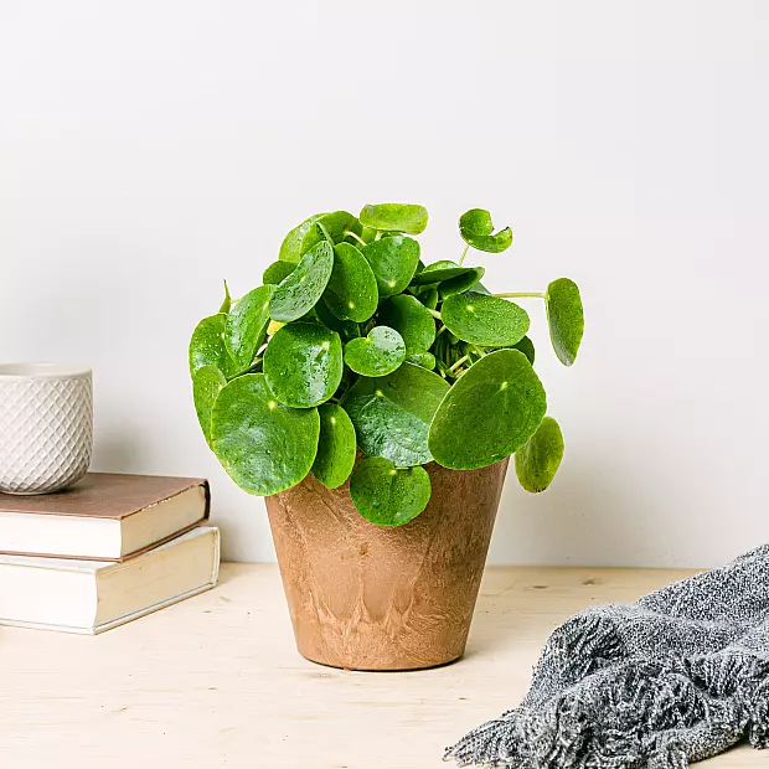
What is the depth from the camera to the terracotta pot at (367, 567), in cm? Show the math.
Opposite edges: (264, 499), (500, 499)
True span parallel to the image plane ≈ 14.5 cm
Apparent span = 500 - 264 = 236 px
Focal length ≈ 2620 px
Distance = focal length · true span / apparent span = 2620 · 14.5 / 236 = 161.0 cm
